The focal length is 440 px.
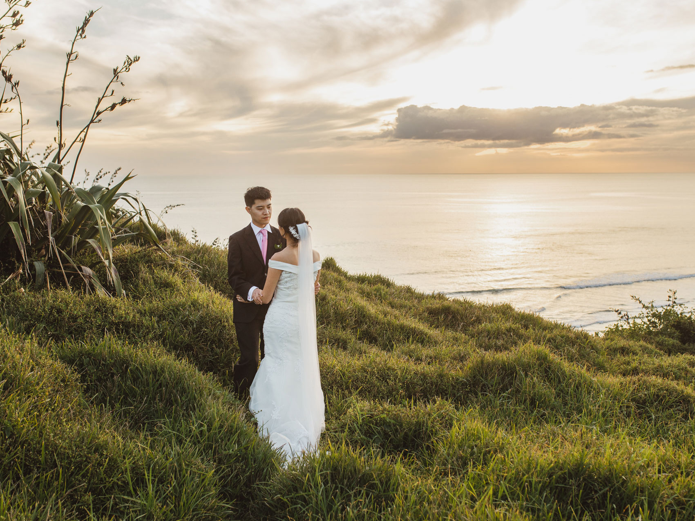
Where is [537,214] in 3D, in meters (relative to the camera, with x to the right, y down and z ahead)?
(25.87, -6.32, 61.22)

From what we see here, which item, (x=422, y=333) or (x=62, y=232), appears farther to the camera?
(x=422, y=333)

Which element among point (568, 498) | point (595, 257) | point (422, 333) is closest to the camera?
point (568, 498)

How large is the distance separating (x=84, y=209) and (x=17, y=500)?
4512 millimetres

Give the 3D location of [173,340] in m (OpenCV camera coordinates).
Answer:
(-2.15, 0.99, 5.41)

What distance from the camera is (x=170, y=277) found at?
6947mm

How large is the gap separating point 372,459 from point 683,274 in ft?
79.1

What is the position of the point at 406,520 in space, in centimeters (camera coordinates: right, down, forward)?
(34, 152, 259)

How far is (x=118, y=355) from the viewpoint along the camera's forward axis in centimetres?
437

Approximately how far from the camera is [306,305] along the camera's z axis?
4828mm

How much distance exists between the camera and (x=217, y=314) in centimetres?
597

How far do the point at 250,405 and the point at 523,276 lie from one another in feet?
62.7

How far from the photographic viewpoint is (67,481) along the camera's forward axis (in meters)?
2.66

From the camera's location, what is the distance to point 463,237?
37.0 meters

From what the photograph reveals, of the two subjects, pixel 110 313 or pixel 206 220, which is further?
pixel 206 220

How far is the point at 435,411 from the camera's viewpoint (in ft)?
13.7

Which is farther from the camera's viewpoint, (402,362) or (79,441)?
(402,362)

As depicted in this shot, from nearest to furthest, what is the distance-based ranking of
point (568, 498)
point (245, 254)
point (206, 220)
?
point (568, 498)
point (245, 254)
point (206, 220)

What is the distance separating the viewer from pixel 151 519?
2.56 m

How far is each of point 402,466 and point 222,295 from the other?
17.4 feet

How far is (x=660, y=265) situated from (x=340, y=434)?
25644mm

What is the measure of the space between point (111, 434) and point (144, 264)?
4.62m

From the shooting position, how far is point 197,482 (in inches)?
114
